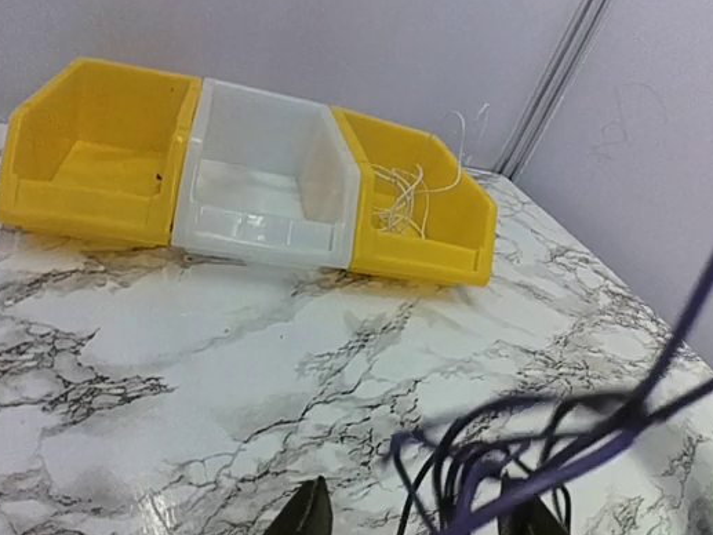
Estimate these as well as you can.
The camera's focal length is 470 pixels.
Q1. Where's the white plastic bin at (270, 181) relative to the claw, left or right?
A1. left

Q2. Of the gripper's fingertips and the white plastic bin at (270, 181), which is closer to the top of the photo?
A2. the white plastic bin at (270, 181)

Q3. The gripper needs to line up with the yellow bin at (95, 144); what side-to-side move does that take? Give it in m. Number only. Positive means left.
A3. 0.286

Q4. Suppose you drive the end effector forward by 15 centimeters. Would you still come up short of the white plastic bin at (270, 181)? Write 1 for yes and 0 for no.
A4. 1

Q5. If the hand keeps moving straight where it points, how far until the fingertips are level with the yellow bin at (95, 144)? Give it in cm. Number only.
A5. 29.6

